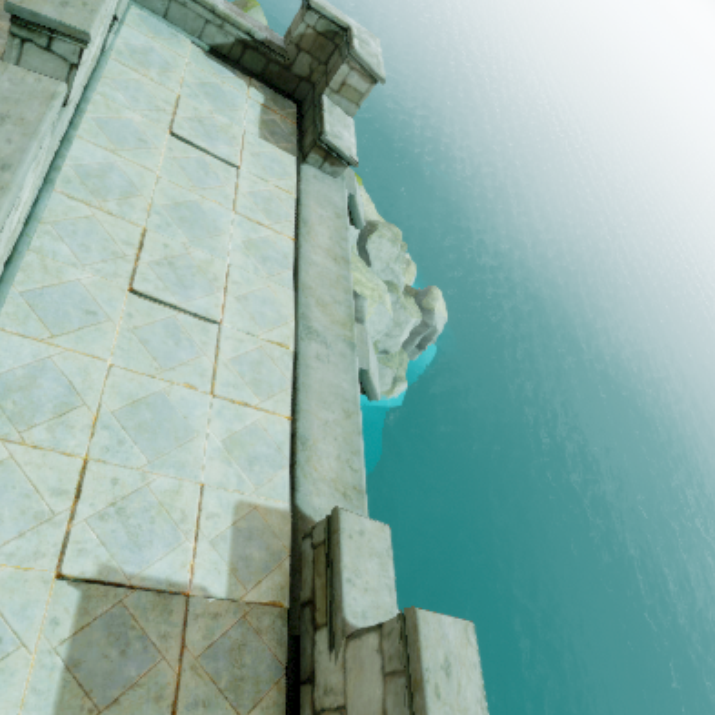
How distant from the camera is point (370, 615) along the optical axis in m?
4.38

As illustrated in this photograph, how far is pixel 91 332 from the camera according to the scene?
4.88 metres

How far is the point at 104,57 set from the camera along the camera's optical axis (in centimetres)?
689

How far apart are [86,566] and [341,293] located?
13.9 ft

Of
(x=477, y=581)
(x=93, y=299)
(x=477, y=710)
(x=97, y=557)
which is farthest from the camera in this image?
(x=477, y=581)

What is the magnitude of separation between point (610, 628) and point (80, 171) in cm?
6154

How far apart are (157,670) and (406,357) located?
124ft

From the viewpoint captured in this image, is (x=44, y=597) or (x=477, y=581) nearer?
(x=44, y=597)

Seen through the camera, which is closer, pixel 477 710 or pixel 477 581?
pixel 477 710

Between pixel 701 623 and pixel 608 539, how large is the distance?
46.9 feet

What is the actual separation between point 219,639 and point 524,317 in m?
72.0

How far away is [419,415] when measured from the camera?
49.9 metres

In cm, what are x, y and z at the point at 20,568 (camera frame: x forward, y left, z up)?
(368, 216, -135)

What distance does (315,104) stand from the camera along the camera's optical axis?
8.62m

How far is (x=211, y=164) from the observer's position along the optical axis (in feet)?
23.3

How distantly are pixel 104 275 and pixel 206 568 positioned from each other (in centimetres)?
277

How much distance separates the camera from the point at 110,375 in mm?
4786

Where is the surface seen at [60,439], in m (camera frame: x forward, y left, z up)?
(4.26, 2.19, -0.61)

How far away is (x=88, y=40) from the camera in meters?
4.80

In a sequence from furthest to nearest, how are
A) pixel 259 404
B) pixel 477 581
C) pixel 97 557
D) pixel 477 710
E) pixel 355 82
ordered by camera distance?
pixel 477 581
pixel 355 82
pixel 259 404
pixel 97 557
pixel 477 710

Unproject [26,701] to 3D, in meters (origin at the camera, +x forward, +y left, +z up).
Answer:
(3.38, 1.95, -2.02)

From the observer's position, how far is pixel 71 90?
5155 millimetres

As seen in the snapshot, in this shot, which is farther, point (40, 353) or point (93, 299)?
point (93, 299)
